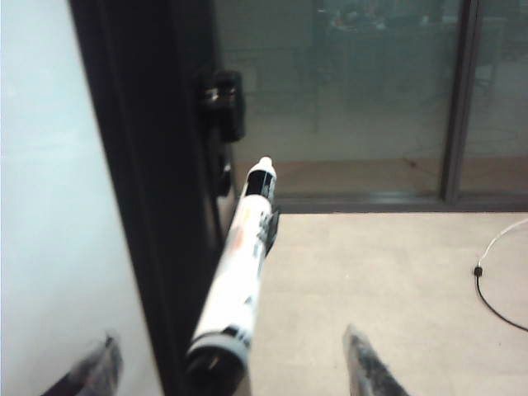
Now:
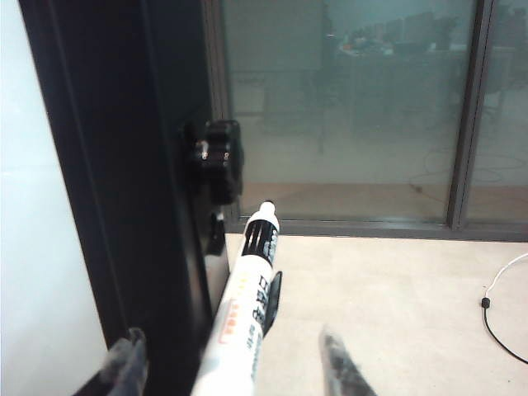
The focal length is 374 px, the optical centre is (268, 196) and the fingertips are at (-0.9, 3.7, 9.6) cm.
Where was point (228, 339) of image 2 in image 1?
[236, 253]
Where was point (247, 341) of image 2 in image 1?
[253, 254]
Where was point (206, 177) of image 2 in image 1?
[216, 118]
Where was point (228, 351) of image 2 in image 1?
[237, 260]
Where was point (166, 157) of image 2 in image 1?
[185, 98]
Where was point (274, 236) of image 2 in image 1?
[272, 182]
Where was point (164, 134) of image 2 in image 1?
[184, 79]
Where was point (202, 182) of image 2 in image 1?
[213, 123]
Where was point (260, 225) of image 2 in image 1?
[259, 174]
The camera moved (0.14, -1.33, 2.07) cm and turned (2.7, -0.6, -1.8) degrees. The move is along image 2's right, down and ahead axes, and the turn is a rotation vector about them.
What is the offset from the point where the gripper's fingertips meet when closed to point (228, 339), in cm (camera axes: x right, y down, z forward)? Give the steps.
Match in image 1: (236, 253)
Lens distortion: small
Corrected for the turn = (236, 253) rotated by (-2.7, 0.6, 1.8) degrees = (238, 270)
Shift in y = 270 - 339 = -69 px
Pixels from centre = 270 - 196 = 74 px
Depth = (focal length * move down - pixels from centre * move ahead) / shift = (374 * (-1.33) - 74 * 2.07) / (-69) = (-497.42 - 153.18) / (-69) = -650.6 / (-69) = 9.4 cm
Right of the camera = (x - centre x) * depth / focal length = (228 - 268) * 9.4 / 374 = -1.0 cm
Down from the camera = (y - centre y) * depth / focal length = (339 - 196) * 9.4 / 374 = 3.6 cm
From the fingertips = (right, down, depth) - fingertips = (-1.0, 3.6, 9.4) - (-0.9, 3.7, 9.6) = (-0.1, -0.1, -0.2) cm
Between the fingers? yes
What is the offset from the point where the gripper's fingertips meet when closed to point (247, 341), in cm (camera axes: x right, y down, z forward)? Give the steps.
Match in image 1: (253, 254)
Lens distortion: small
Corrected for the turn = (253, 254) rotated by (-2.7, 0.6, 1.8) degrees = (255, 272)
Shift in y = 272 - 341 = -69 px
Pixels from centre = 272 - 196 = 76 px
Depth = (focal length * move down - pixels from centre * move ahead) / shift = (374 * (-1.33) - 76 * 2.07) / (-69) = (-497.42 - 157.32) / (-69) = -654.74 / (-69) = 9.5 cm
Right of the camera = (x - centre x) * depth / focal length = (247 - 268) * 9.5 / 374 = -0.5 cm
Down from the camera = (y - centre y) * depth / focal length = (341 - 196) * 9.5 / 374 = 3.7 cm
From the fingertips = (right, down, depth) - fingertips = (-0.5, 3.7, 9.5) - (-0.9, 3.7, 9.6) = (0.4, 0.0, -0.1) cm
Between the fingers? yes
